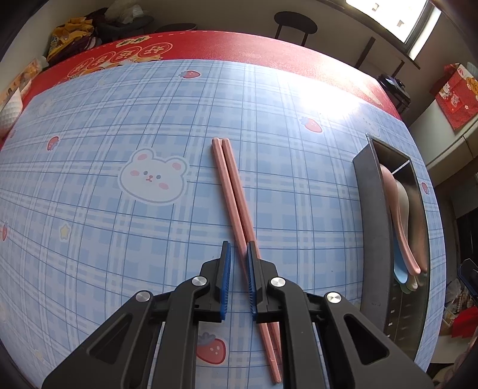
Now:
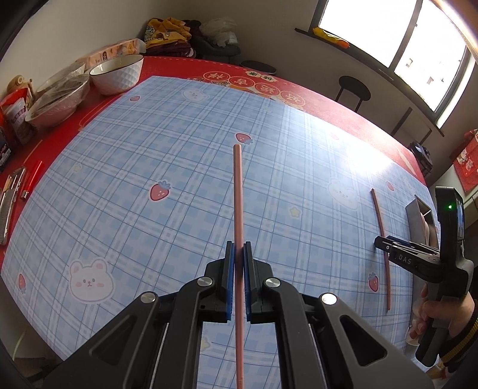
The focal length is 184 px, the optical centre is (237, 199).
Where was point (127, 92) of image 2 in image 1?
[14, 127]
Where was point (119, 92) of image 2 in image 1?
[8, 131]
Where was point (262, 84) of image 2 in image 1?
[123, 50]
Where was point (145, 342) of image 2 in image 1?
on the gripper
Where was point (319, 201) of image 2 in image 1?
[98, 202]
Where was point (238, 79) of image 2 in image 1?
[99, 58]
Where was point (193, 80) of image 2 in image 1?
[56, 85]
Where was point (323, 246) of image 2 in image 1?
[92, 280]
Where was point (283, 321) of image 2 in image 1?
on the gripper
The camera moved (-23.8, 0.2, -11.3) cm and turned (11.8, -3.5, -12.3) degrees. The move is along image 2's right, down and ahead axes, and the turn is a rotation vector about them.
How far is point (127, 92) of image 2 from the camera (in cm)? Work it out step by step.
Same point in image 1: (14, 127)
Lens distortion: too large to triangulate
Depth by eye: about 33.3 cm
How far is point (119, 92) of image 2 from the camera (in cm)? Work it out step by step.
Same point in image 1: (8, 131)
Lens distortion: too large to triangulate
Depth by eye: about 32.3 cm
